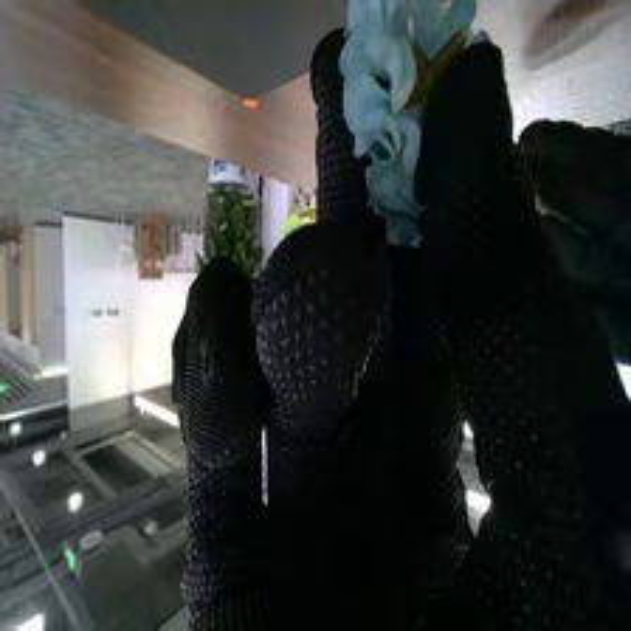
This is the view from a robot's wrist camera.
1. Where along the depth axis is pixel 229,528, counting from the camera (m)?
In this image, the depth of pixel 229,528 is roughly 0.086 m.
